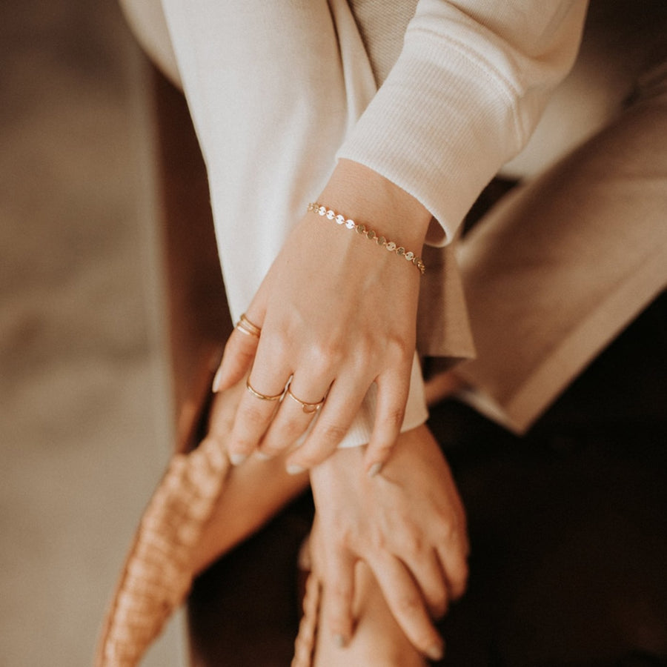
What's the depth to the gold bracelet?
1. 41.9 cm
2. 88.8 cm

1.

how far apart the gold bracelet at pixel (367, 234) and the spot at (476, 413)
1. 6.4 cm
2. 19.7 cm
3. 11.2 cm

2.

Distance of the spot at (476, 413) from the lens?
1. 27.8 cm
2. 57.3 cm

2.

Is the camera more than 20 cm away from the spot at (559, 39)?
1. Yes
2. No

1.

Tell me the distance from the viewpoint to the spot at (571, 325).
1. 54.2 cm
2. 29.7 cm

1.

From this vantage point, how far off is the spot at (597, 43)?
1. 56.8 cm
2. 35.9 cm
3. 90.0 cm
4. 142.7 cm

1.

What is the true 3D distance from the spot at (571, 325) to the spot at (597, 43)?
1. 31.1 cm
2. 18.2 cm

2.

